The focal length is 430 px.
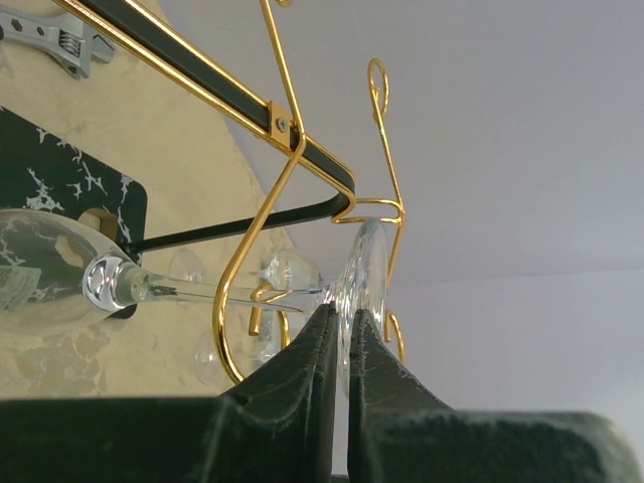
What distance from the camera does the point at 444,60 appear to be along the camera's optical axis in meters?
0.577

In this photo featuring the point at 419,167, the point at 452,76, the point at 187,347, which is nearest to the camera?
the point at 187,347

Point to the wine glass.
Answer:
(110, 283)

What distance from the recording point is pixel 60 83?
0.407 m

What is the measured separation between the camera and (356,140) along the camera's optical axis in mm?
711

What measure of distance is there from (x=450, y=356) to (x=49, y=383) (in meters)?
0.771

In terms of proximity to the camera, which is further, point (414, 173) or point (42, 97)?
point (414, 173)

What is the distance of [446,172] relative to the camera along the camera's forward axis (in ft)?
2.453

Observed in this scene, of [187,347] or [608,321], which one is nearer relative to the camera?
[187,347]

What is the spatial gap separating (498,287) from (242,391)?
3.372 ft

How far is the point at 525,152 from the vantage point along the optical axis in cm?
68.8

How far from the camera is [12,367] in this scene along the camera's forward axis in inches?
13.57

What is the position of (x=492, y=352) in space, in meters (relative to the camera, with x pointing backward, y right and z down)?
(-0.918, 0.378, 0.246)

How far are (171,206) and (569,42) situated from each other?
0.549 m

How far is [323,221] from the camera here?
907 mm

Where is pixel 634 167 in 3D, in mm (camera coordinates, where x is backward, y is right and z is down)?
(-683, 536, -128)

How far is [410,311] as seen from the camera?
1.026 meters

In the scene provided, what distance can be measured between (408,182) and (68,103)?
529 mm
